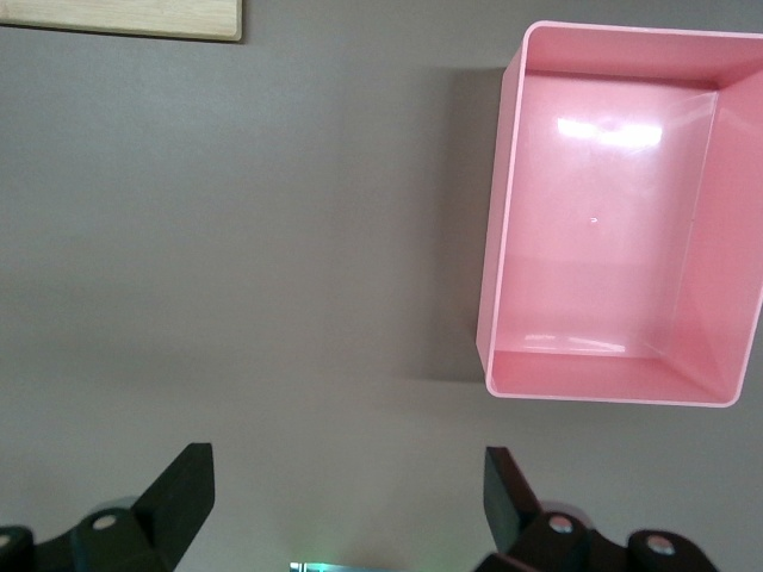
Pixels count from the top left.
**Question:** Up-down offset from the TCP line to the glossy pink plastic bin at <624, 277>, per the wrist camera in centimeters?
**Answer:** up by 3 centimeters

**Question:** what's the forward distance to the glossy pink plastic bin at <624, 277> from the fingertips along the gripper's pointing direction
In centimeters, please.
**Answer:** around 35 centimeters

**Question:** What left-right shift would put the TCP in line with the glossy pink plastic bin at <624, 277> in centimeters?
**Answer:** right by 28 centimeters

